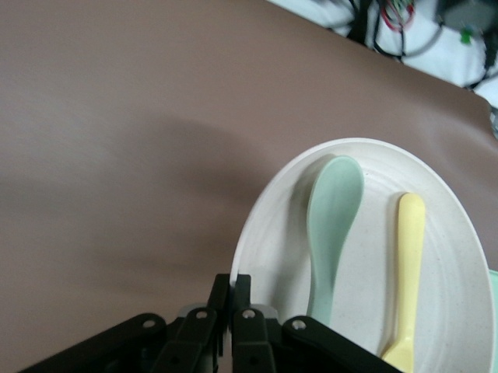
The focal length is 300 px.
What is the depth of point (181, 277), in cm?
34.8
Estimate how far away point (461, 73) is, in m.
0.441
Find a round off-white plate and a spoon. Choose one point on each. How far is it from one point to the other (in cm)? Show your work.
Round off-white plate: pixel (455, 320), depth ≈ 21.4 cm
Spoon: pixel (338, 188), depth ≈ 19.6 cm
Offset in the image plane ≈ 13.1 cm
Depth offset = 21.4 - 19.6 = 1.8 cm
Straight-line distance = sqrt(offset in the image plane^2 + depth offset^2) = sqrt(13.1^2 + 1.8^2) = 13.2 cm
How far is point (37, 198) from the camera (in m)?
0.301
